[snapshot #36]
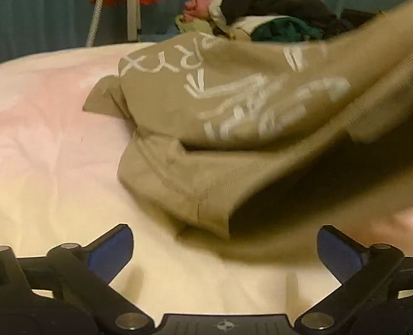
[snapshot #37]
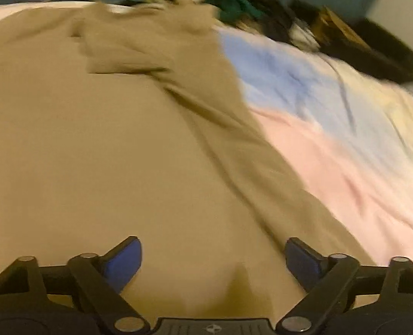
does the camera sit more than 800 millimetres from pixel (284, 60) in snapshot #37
No
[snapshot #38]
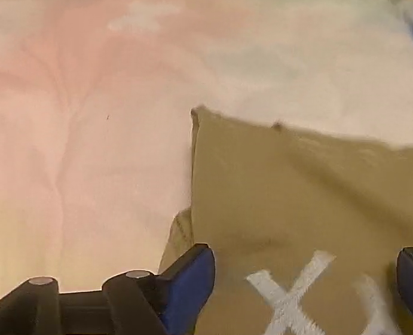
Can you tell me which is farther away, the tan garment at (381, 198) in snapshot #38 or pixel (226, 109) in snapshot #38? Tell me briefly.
Pixel (226, 109) in snapshot #38 is the farther one.
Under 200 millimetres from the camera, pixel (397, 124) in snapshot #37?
No
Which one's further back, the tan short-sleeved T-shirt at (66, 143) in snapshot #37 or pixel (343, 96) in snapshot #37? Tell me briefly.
Pixel (343, 96) in snapshot #37 is deeper.
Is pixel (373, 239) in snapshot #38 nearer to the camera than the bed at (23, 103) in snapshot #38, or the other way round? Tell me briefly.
Pixel (373, 239) in snapshot #38 is closer to the camera.
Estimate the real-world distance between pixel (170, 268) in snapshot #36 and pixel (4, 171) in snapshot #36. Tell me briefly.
My estimate is 225 millimetres.
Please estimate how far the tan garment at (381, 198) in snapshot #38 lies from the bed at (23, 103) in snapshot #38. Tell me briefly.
I get 255 millimetres.
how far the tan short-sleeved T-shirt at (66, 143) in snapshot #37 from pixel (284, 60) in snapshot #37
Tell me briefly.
About 418 millimetres.
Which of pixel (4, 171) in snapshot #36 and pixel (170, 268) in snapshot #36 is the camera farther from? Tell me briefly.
Pixel (4, 171) in snapshot #36 is the more distant one.
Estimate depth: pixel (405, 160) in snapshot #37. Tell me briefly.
Approximately 397 millimetres.
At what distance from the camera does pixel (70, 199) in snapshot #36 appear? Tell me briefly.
About 281 millimetres from the camera.
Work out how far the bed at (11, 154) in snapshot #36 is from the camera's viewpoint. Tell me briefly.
Looks like 324 millimetres.
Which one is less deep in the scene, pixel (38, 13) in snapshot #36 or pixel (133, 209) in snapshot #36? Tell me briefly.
Pixel (133, 209) in snapshot #36 is nearer.
